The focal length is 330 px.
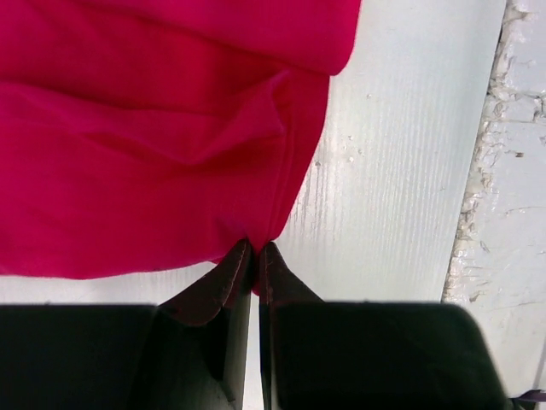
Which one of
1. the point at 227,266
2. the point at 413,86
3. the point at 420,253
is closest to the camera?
the point at 227,266

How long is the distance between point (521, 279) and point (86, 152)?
31.2 centimetres

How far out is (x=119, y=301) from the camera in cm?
20.3

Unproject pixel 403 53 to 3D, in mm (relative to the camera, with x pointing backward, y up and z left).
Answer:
(-192, 91, -78)

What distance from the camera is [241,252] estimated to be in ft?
0.42

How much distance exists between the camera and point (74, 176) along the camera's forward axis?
0.17 metres

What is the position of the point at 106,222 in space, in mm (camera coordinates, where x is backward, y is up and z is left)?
(-177, -7, 87)

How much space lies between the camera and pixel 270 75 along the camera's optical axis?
17.1 cm

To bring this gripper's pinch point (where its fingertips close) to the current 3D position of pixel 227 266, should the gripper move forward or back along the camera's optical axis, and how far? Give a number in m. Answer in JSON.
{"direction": "back", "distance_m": 0.037}

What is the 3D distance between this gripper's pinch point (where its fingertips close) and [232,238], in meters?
0.03

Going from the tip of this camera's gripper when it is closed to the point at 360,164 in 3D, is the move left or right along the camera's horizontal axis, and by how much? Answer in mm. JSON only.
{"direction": "right", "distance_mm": 62}

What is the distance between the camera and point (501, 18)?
196 millimetres

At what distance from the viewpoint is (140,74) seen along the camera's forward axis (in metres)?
0.16

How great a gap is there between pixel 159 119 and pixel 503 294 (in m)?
0.28

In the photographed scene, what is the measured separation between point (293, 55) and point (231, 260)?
0.11 metres

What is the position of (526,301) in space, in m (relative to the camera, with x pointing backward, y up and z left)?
(-0.263, -0.073, -0.206)

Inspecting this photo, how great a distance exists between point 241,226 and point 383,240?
0.11 metres

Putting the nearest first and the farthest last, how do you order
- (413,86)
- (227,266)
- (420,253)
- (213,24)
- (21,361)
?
(21,361)
(227,266)
(213,24)
(413,86)
(420,253)

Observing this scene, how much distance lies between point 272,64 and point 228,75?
2.3 centimetres

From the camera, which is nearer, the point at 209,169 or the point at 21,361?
the point at 21,361

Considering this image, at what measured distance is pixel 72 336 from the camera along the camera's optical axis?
0.106 ft

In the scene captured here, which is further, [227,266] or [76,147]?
[76,147]

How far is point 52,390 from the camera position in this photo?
0.03 meters

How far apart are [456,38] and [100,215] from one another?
22.6cm

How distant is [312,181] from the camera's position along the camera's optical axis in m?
0.20

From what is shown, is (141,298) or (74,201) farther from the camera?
(141,298)

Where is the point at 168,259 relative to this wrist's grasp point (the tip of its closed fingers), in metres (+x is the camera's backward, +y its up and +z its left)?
(-0.036, -0.010, 0.051)
